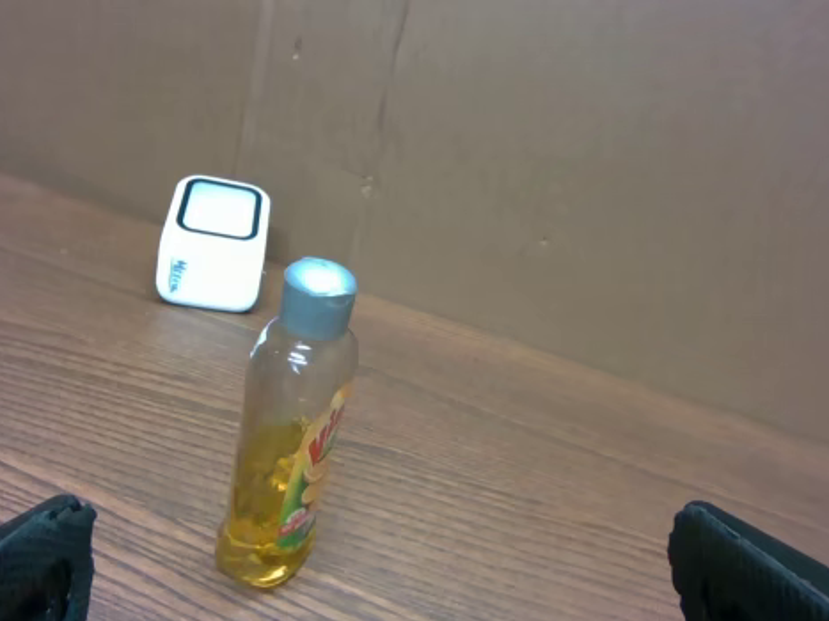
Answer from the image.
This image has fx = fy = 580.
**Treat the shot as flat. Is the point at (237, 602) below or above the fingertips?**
below

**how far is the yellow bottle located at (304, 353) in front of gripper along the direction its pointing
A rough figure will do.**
14 centimetres

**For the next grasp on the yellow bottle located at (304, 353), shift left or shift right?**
left

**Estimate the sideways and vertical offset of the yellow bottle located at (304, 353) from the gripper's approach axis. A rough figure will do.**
left: 4 centimetres and down: 4 centimetres

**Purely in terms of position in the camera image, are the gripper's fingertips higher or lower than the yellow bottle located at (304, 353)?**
lower

